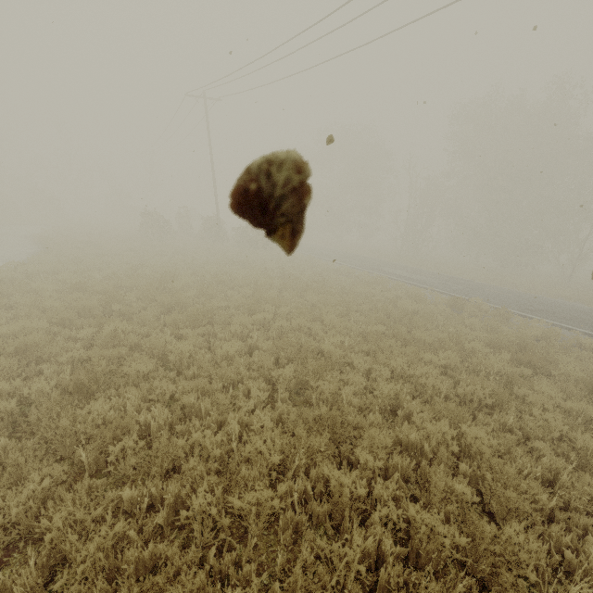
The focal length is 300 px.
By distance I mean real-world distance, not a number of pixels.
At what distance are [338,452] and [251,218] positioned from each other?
5059 mm

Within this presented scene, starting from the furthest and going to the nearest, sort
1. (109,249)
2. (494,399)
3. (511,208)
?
(511,208)
(109,249)
(494,399)

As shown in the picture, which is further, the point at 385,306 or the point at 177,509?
the point at 385,306

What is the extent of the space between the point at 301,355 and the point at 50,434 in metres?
4.57

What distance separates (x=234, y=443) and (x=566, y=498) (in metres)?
4.62

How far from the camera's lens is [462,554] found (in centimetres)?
322

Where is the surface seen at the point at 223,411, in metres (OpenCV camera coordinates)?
(-1.26, 1.99, 5.12)

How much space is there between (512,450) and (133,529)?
17.6 ft

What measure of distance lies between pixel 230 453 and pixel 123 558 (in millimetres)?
1674

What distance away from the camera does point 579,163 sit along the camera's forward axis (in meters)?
24.6

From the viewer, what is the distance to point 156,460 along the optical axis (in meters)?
3.62

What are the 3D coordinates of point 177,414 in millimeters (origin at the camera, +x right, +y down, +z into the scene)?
(-1878, 1863, 4676)

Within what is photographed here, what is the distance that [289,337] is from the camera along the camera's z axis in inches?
330

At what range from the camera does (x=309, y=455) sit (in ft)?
14.1

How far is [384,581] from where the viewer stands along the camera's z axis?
2875mm

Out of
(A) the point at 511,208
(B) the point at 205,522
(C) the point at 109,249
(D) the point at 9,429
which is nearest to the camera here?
(B) the point at 205,522

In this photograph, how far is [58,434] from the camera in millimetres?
4047

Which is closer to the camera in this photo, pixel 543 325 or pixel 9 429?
pixel 9 429

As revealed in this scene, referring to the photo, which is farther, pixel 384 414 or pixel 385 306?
pixel 385 306

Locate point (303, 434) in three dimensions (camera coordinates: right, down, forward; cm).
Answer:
(9, 187, 404)

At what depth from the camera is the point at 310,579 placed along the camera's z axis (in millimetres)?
3039

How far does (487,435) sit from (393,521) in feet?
8.76

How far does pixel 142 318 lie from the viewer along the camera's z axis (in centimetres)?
844
